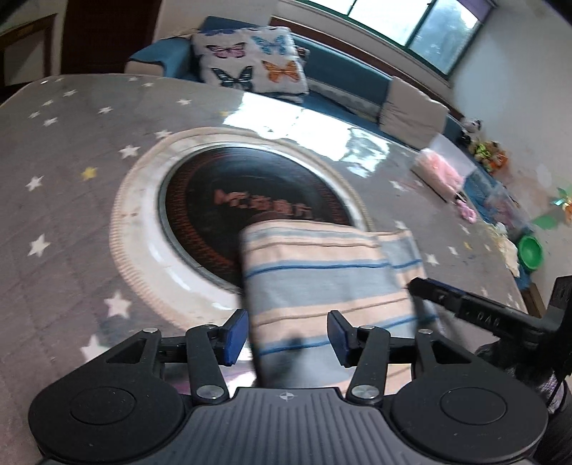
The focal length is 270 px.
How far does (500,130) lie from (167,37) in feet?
8.891

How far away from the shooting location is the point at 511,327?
0.150 m

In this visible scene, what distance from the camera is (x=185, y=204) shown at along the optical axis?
0.848ft

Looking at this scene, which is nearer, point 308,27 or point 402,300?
point 402,300

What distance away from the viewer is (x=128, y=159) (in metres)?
0.263

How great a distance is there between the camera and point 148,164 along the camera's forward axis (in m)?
0.270

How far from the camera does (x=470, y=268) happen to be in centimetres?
39.8

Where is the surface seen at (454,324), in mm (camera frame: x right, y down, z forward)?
(218, 94, 297)

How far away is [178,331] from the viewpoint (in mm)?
181

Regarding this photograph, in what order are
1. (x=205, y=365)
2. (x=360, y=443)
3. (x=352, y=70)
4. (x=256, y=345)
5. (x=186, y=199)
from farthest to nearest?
(x=352, y=70), (x=186, y=199), (x=256, y=345), (x=205, y=365), (x=360, y=443)

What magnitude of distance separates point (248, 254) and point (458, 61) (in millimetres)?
3425

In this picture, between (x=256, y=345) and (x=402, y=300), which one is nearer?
(x=256, y=345)

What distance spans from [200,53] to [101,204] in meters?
1.387

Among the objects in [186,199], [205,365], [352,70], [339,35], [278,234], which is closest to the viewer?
[205,365]

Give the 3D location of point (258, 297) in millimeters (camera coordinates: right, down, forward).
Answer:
(-24, 34, 205)

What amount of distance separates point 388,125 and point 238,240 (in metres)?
1.913

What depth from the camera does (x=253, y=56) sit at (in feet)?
3.802

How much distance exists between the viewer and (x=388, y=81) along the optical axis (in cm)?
157.6

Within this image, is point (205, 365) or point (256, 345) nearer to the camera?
point (205, 365)

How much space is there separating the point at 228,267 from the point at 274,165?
18.1 centimetres

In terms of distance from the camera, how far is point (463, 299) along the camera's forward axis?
0.643 feet

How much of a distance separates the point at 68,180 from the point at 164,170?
0.120 meters

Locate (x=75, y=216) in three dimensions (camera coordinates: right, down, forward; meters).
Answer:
(-0.206, -0.035, 0.196)
